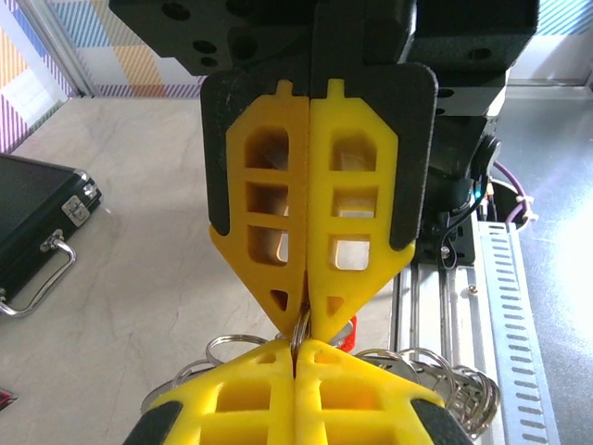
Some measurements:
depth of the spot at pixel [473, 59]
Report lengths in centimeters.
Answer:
10.0 centimeters
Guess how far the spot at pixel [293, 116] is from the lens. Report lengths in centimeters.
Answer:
8.0 centimeters
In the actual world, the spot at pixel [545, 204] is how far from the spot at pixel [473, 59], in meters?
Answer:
0.448 meters
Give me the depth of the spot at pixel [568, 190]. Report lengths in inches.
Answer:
18.3 inches
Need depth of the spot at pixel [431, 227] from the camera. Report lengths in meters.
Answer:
0.428 meters
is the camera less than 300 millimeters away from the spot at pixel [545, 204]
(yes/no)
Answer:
no
